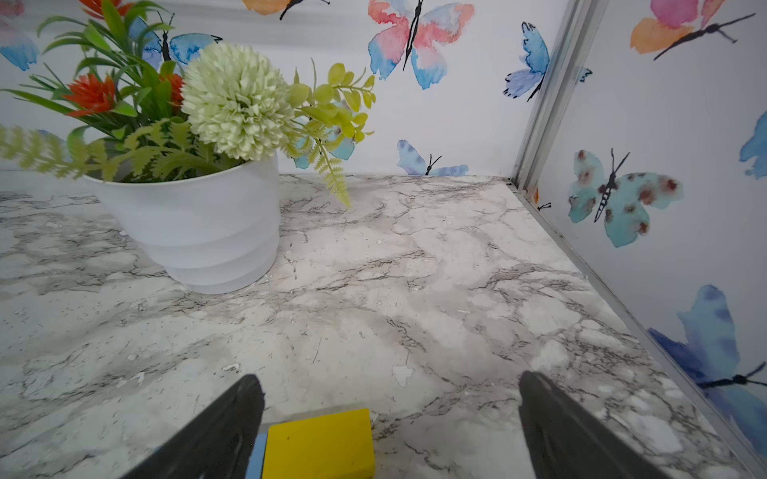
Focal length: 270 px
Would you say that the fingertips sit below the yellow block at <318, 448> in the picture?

no

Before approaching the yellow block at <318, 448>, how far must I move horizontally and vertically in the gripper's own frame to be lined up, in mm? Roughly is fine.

left by 39 mm, down by 79 mm

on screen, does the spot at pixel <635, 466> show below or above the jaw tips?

below

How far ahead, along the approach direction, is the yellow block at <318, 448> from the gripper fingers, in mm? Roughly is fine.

around 23 mm

